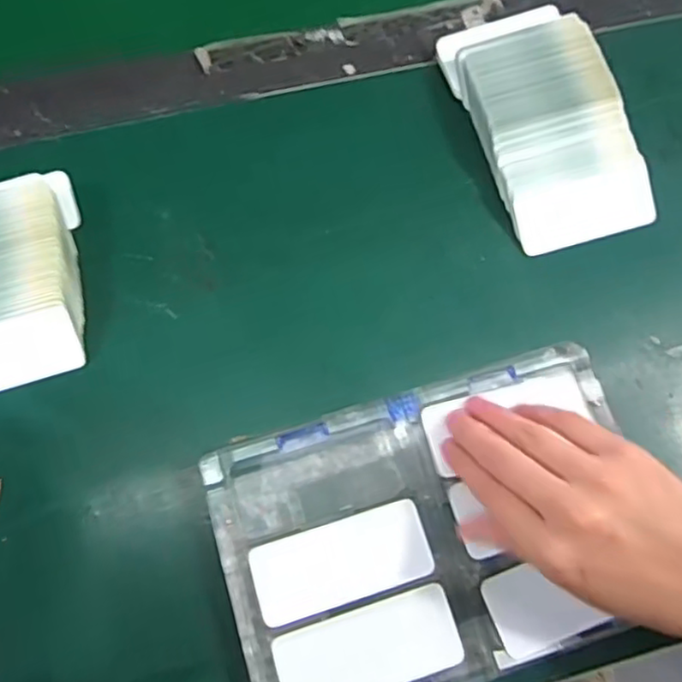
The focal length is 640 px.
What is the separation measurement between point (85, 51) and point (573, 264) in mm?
399

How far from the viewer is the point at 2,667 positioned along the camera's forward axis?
293 mm

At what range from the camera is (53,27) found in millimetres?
466

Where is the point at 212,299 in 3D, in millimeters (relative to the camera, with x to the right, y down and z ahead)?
(-71, -23, 355)

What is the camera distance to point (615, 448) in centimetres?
27.0

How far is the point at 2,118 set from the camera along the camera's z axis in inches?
14.86

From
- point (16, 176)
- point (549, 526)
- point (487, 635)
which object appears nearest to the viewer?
point (549, 526)

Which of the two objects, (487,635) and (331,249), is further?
(331,249)

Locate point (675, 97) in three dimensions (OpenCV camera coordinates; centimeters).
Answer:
(21.3, -15.6, 40.9)

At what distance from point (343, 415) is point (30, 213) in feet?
0.65

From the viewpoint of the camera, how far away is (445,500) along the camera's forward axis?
1.043 feet

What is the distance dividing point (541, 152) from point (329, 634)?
0.28 metres

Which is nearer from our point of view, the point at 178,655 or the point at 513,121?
the point at 178,655

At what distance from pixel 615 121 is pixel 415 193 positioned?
0.12 metres

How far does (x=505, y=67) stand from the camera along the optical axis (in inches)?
14.93

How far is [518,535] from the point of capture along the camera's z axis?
10.60 inches

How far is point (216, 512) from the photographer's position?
1.036ft

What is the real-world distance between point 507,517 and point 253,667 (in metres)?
0.14

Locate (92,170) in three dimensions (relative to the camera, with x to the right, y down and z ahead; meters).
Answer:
(-0.144, -0.099, 0.368)

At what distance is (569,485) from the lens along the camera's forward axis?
26.0cm

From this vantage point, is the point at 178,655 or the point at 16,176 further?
the point at 16,176

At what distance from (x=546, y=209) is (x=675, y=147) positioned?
107 mm

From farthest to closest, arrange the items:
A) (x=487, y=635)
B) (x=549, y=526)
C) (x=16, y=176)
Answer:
(x=16, y=176) > (x=487, y=635) > (x=549, y=526)
